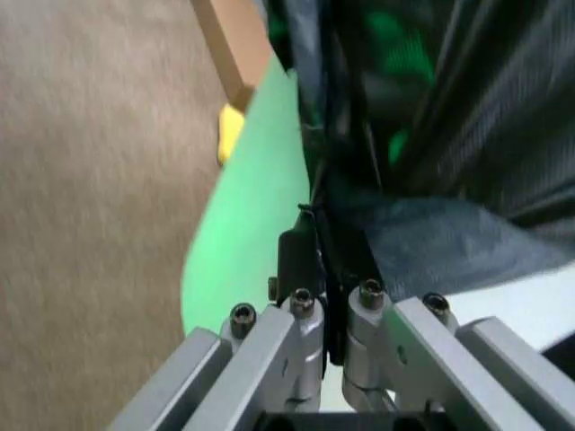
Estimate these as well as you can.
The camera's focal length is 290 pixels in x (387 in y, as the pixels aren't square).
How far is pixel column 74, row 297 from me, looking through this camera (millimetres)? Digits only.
319
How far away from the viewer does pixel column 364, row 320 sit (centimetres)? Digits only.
9
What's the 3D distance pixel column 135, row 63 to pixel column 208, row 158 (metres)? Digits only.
0.18
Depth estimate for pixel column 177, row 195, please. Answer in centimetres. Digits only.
47
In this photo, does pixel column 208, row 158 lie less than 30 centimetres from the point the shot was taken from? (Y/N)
N.
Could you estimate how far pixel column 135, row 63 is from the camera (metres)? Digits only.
0.53
